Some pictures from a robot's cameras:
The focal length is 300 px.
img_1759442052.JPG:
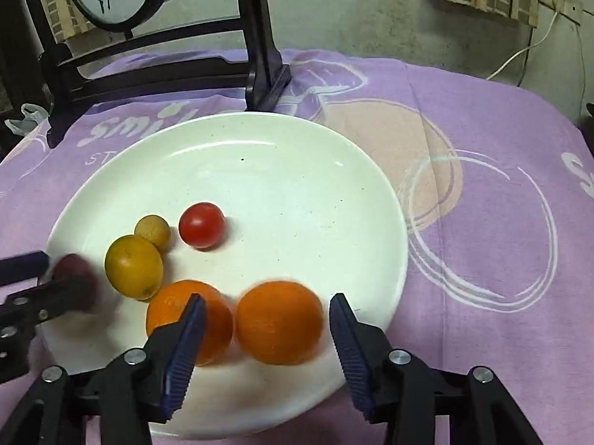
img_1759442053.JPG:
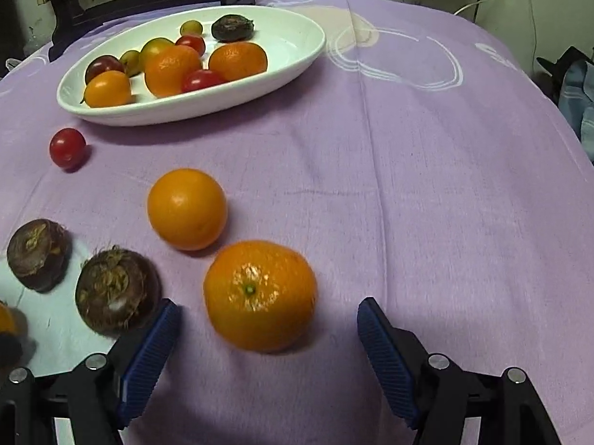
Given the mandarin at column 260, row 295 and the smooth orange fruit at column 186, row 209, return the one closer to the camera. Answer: the mandarin
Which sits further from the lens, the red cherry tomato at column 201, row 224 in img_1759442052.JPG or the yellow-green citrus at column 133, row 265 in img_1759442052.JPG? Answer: the red cherry tomato
